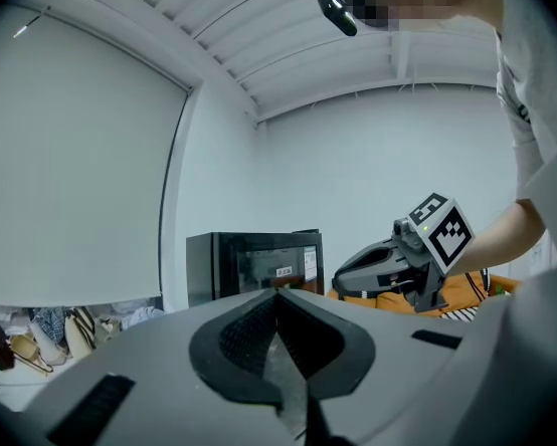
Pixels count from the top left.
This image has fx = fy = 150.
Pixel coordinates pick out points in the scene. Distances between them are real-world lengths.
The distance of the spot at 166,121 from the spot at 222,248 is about 1.42 m.
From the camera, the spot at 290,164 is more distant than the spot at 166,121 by 0.75 m.
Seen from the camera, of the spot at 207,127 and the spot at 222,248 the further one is the spot at 207,127.
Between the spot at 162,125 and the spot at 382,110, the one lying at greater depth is the spot at 382,110.
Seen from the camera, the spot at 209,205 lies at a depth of 1.17 m.
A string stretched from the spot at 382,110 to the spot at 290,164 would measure 1.27 m.
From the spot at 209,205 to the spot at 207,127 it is 0.73 m.
